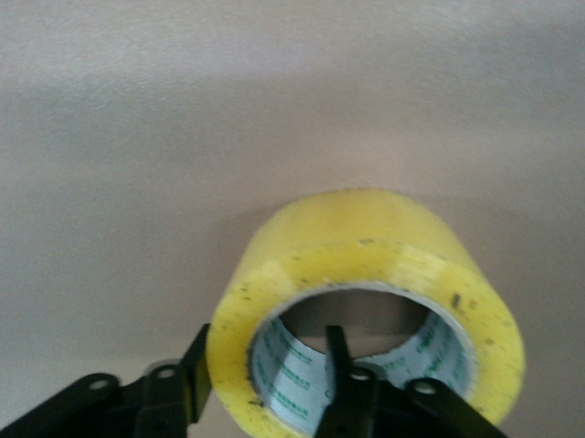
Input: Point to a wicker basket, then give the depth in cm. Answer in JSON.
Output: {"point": null, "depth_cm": null}
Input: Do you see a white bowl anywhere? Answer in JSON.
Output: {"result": false}
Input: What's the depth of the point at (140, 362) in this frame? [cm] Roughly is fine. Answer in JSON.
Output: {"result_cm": 20}
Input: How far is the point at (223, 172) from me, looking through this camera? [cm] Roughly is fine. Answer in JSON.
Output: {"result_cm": 15}
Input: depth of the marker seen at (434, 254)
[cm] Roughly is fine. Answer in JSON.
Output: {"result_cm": null}
